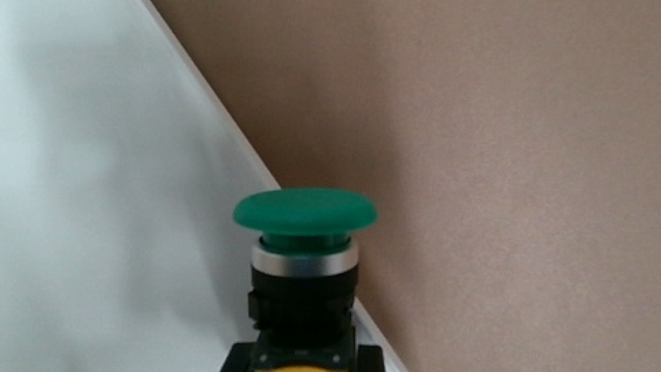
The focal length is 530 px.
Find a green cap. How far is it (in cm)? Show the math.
Pixel: (301, 220)
Edge pixels: (236, 221), (373, 221)
Span in pixels = 373 - 236 = 137 px
Actual span ~ 3.6 cm
Depth = focal length * actual span / span in pixels = 530 * 3.6 / 137 = 13.9 cm
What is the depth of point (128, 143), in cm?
18.6
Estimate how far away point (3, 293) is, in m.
0.196
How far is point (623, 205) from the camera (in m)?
0.233
